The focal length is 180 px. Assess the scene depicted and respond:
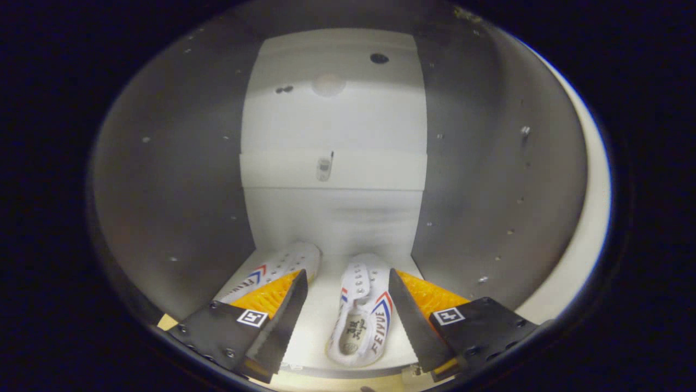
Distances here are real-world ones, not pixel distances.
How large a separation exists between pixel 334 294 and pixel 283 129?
1.069 ft

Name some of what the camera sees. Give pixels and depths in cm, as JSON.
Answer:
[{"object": "shoe cabinet", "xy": [332, 124], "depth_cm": 28.4}]

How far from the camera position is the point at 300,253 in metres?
0.292

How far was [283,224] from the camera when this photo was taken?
331 mm

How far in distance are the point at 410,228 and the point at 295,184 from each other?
0.775 ft

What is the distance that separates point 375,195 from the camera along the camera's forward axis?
12.31 inches

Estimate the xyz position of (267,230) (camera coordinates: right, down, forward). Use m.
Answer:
(-0.166, 0.080, 0.336)

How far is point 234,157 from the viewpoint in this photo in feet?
0.900

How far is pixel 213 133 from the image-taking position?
0.668 ft

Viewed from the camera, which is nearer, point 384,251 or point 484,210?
point 484,210

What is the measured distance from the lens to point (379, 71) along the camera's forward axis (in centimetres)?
25.7

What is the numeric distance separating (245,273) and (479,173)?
393 mm

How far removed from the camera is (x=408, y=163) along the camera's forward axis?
0.970 ft

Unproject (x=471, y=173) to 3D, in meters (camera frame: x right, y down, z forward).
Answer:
(0.137, -0.031, 0.165)

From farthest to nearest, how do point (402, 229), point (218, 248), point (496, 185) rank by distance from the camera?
point (402, 229)
point (218, 248)
point (496, 185)

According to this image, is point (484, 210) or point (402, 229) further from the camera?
point (402, 229)

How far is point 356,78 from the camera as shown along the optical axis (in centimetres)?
26.2

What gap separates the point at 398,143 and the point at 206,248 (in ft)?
1.211
